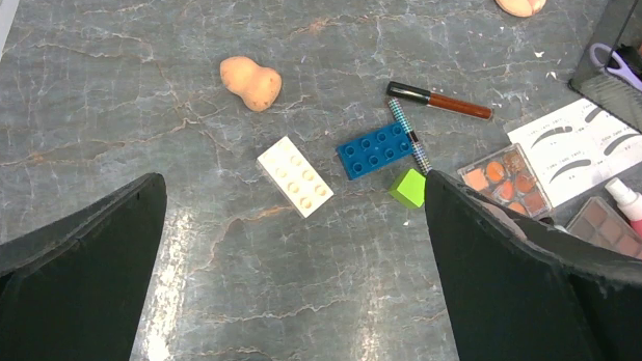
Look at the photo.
Input: Could you estimate how far the thin brush located at (x=419, y=151) is from the camera in centimeters?
Output: 40.7 cm
Input: Need the left-right offset of the thin brush located at (x=419, y=151) wrt the fingertips. Give it in centimeters.
Output: right by 11.2 cm
Input: What distance is the lip gloss located at (x=400, y=89) from the camera at in centimeters?
Output: 41.4 cm
